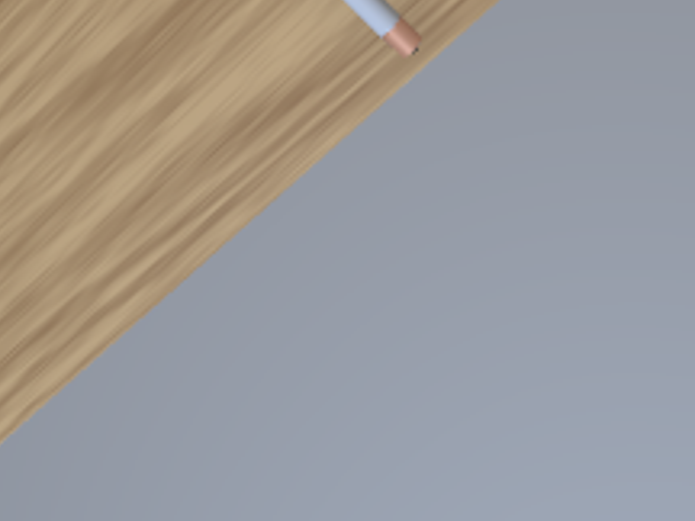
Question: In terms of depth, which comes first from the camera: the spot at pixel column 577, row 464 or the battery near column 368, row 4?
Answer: battery near column 368, row 4

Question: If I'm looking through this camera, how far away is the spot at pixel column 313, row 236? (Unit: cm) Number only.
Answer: 129.7

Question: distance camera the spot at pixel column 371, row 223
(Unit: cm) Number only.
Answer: 128.6

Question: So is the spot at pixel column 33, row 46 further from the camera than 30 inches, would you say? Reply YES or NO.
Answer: NO.

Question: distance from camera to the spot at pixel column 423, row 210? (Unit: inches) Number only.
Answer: 50.2

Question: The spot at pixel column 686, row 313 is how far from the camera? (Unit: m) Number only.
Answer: 1.320

